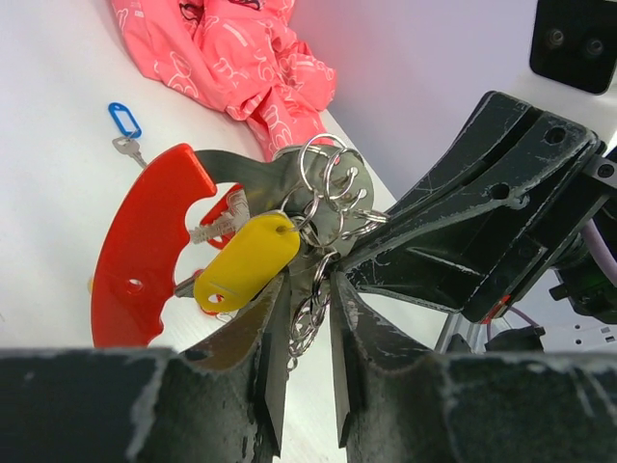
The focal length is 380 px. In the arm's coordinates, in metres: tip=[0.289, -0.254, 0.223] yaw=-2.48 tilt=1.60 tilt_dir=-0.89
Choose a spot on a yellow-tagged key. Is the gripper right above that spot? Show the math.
Yellow-tagged key: at (266, 243)
Spot straight below the gripper: (308, 279)
Gap right in the picture ≈ -0.027 m
Gap up in the picture ≈ -0.003 m
Picture right, in the arm's axes = (cos(yaw), sin(yaw)) = (cos(-2.48), sin(-2.48)) = (-0.789, -0.614)
Picture up, in the arm's axes = (-sin(yaw), cos(yaw)) = (0.614, -0.789)
Move = gap right × picture right + gap up × picture up = -0.027 × (-0.789, -0.614) + (-0.003) × (0.614, -0.789) = (0.019, 0.019) m
Target = tip + move = (0.289, -0.254) + (0.019, 0.019) = (0.308, -0.235) m
Length of the move = √(0.019² + 0.019²) = 0.027 m
Lined up (within 0.02 m)? 0.027 ≥ 0.02, so no
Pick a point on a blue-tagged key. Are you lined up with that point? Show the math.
Blue-tagged key: at (125, 121)
Spot straight below the gripper: (308, 279)
Gap right in the picture ≈ -0.098 m
Gap up in the picture ≈ 0.275 m
Picture right, in the arm's axes = (cos(yaw), sin(yaw)) = (cos(-2.48), sin(-2.48)) = (-0.789, -0.614)
Picture up, in the arm's axes = (-sin(yaw), cos(yaw)) = (0.614, -0.789)
Move = gap right × picture right + gap up × picture up = -0.098 × (-0.789, -0.614) + 0.275 × (0.614, -0.789) = (0.246, -0.157) m
Target = tip + move = (0.289, -0.254) + (0.246, -0.157) = (0.535, -0.411) m
Length of the move = √(0.246² + (-0.157)²) = 0.292 m
Lined up (within 0.02 m)? 0.292 ≥ 0.02, so no
